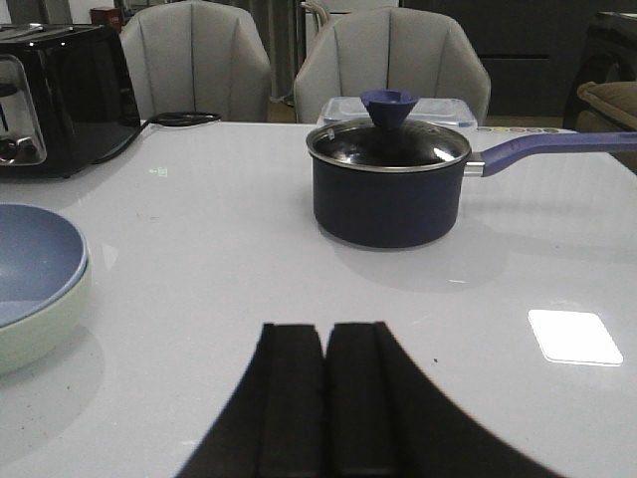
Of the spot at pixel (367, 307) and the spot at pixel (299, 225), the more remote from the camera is the spot at pixel (299, 225).
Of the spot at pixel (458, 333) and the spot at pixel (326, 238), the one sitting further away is the spot at pixel (326, 238).
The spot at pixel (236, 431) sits 3.1 inches from the camera.
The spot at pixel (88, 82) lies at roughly 27.3 inches from the camera.
